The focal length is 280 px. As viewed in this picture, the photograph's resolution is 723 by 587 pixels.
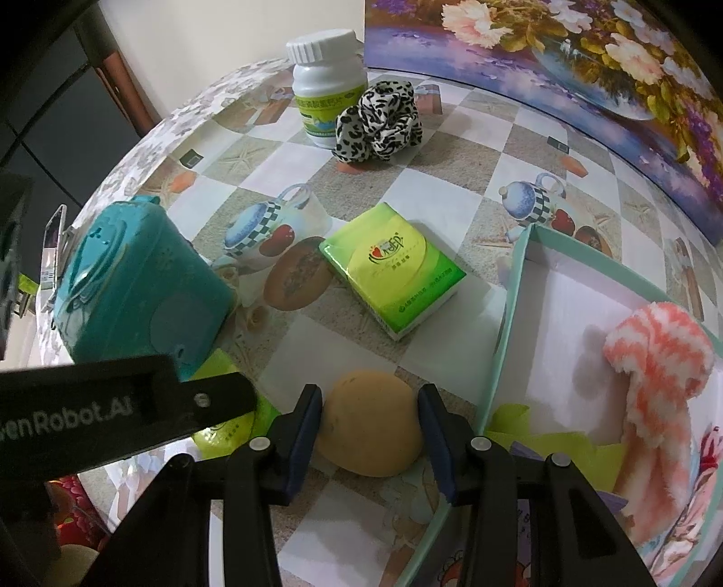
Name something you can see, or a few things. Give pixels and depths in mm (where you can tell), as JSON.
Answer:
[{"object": "pink-and-white fluffy cloth", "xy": [651, 352]}, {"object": "mint-rimmed tray", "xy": [515, 289], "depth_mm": 110}, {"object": "white pill bottle", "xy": [328, 95], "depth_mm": 150}, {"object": "teal box", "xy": [136, 294], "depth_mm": 83}, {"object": "flower-print wall panel", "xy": [588, 59]}, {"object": "leopard-print scrunchie", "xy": [380, 122], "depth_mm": 153}]

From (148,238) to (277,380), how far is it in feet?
0.31

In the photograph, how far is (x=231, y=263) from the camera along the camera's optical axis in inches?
6.73

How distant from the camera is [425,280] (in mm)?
126

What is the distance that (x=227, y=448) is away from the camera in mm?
105

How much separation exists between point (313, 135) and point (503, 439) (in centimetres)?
24.4

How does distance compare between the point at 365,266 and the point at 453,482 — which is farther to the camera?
the point at 365,266

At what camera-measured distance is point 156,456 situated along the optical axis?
5.03 inches

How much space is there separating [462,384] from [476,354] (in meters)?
0.02

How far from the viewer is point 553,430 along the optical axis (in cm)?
11.0

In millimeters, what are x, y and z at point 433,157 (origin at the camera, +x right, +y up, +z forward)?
(52, 126, 188)

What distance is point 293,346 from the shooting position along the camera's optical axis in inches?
5.75

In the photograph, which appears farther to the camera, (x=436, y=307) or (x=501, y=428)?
(x=436, y=307)

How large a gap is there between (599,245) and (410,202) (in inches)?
5.77

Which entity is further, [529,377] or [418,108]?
[418,108]

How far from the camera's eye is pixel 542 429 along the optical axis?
4.41 inches

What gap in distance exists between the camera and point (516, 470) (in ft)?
0.21

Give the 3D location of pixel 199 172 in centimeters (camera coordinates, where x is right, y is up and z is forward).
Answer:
(-16.6, 14.5, 21.2)
